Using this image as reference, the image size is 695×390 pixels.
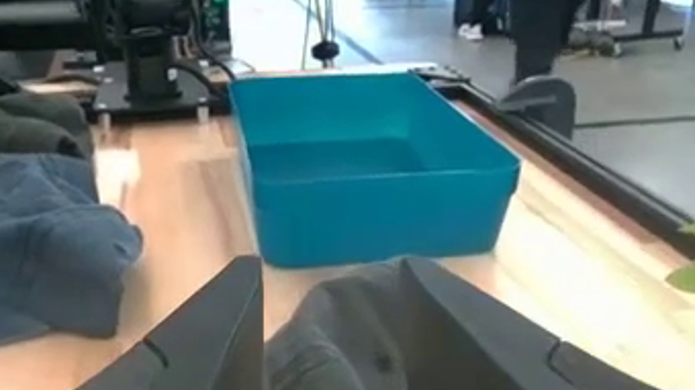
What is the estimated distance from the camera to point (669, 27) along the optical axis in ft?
13.792

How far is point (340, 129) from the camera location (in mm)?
664

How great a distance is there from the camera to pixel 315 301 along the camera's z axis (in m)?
0.326

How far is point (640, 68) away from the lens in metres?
3.703

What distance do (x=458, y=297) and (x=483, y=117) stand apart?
0.685m

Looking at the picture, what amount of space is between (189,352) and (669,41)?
15.395ft

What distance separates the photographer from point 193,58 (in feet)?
2.690

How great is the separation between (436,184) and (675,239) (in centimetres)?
18.6

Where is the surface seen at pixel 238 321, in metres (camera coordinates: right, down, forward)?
(-0.013, 0.015, 0.078)

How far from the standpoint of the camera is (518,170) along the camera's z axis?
45.6cm

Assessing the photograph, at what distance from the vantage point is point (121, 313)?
397 mm

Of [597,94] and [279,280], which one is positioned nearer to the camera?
[279,280]

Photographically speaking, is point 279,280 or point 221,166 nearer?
point 279,280

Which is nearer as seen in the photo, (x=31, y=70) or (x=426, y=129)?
(x=426, y=129)

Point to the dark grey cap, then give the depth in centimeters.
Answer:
[342, 339], 31.0 centimeters

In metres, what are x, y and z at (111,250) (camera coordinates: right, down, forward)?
(-0.135, 0.032, 0.366)

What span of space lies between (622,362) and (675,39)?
14.408ft

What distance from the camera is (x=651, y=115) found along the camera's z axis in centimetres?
300.6
